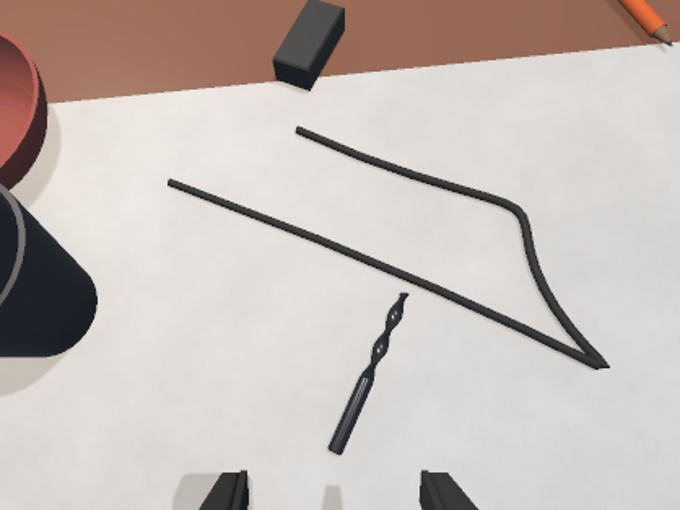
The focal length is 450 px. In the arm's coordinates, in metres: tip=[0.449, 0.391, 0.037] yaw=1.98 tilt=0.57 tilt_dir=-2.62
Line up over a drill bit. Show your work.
Drill bit: at (366, 380)
Where the gripper would land: (338, 458)
Offset right in the image ≈ 0.017 m
Offset up in the image ≈ 0.041 m
Image right, in the arm's axes = (cos(yaw), sin(yaw)) = (cos(1.98), sin(1.98)) = (-0.398, 0.917)
Image up, in the arm's axes = (-sin(yaw), cos(yaw)) = (-0.917, -0.398)
Move = offset right × image right + offset up × image up = 0.017 × (-0.398, 0.917) + 0.041 × (-0.917, -0.398) = (-0.044, -0.001) m
New position = tip + move = (0.449, 0.391) + (-0.044, -0.001) = (0.405, 0.390) m
Length of the move = √((-0.044)² + (-0.001)²) = 0.044 m
Lined up to begin with (within 0.02 m)? 0.044 ≥ 0.02, so no
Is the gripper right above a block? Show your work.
Block: at (309, 44)
Where the gripper would land: (338, 458)
Offset right in the image ≈ -0.011 m
Offset up in the image ≈ 0.258 m
Image right, in the arm's axes = (cos(yaw), sin(yaw)) = (cos(1.98), sin(1.98)) = (-0.398, 0.917)
Image up, in the arm's axes = (-sin(yaw), cos(yaw)) = (-0.917, -0.398)
Move = offset right × image right + offset up × image up = -0.011 × (-0.398, 0.917) + 0.258 × (-0.917, -0.398) = (-0.232, -0.113) m
New position = tip + move = (0.449, 0.391) + (-0.232, -0.113) = (0.217, 0.278) m
Length of the move = √((-0.232)² + (-0.113)²) = 0.258 m
Lined up (within 0.02 m)? 0.258 ≥ 0.02, so no
